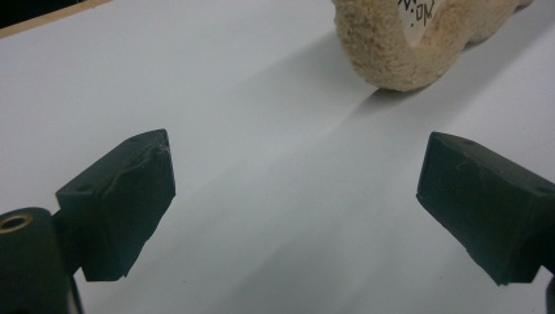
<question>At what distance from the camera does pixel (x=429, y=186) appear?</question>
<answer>about 9.0 centimetres</answer>
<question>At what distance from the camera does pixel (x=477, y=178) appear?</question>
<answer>about 7.4 centimetres</answer>
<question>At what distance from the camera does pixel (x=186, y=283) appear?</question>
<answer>about 12.4 centimetres</answer>
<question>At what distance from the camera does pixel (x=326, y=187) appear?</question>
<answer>about 15.2 centimetres</answer>
